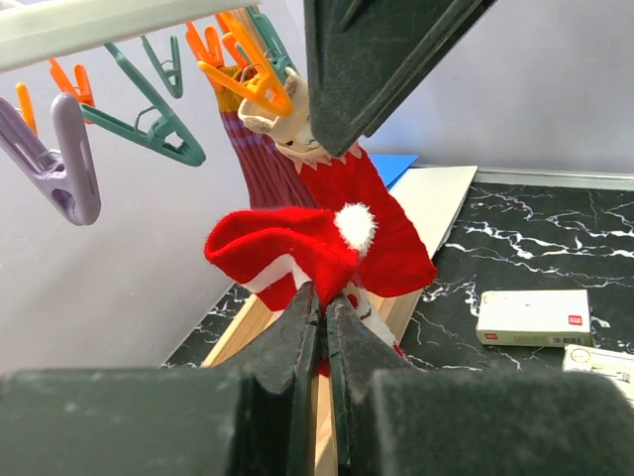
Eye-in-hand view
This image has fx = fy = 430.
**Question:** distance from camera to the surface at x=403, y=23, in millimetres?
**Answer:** roughly 112mm

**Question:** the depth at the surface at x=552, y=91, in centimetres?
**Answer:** roughly 59.2cm

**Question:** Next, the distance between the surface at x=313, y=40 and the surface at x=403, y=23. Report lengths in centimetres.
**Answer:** roughly 2.5cm

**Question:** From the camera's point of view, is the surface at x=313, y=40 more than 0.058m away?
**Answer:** yes

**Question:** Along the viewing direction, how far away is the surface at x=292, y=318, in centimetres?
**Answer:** roughly 10.7cm

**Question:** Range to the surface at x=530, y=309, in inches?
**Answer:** roughly 18.1in

